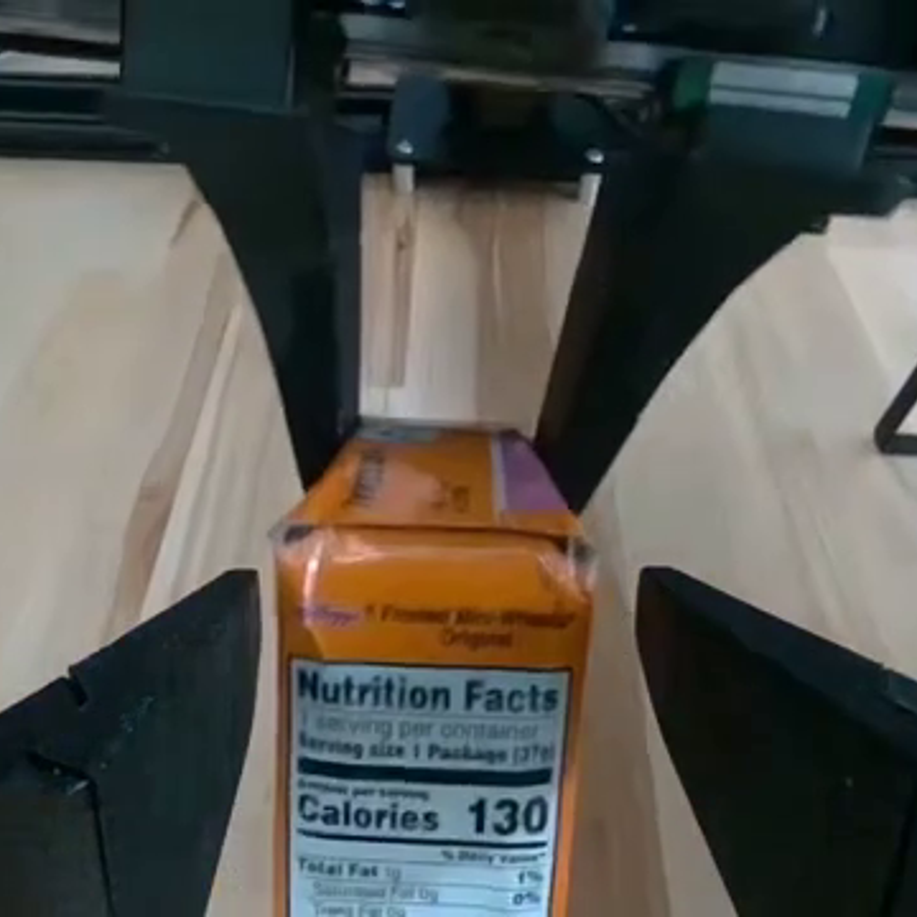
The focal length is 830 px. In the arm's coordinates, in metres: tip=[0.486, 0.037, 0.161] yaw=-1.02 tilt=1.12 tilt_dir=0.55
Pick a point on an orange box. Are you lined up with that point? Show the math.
Orange box: pixel (429, 546)
Where the gripper would land if lowered vertically: (460, 598)
Offset right in the picture ≈ -0.005 m
Offset up in the picture ≈ 0.002 m
Picture right, in the arm's axes = (cos(yaw), sin(yaw)) = (cos(-1.02), sin(-1.02)) = (0.523, -0.852)
Picture up, in the arm's axes = (-sin(yaw), cos(yaw)) = (0.852, 0.523)
Move = offset right × picture right + offset up × picture up = -0.005 × (0.523, -0.852) + 0.002 × (0.852, 0.523) = (-0.001, 0.005) m
New position = tip + move = (0.486, 0.037) + (-0.001, 0.005) = (0.485, 0.042) m
Distance to move = √((-0.001)² + 0.005²) = 0.005 m
Lined up (within 0.02 m)? 0.005 < 0.02, so yes
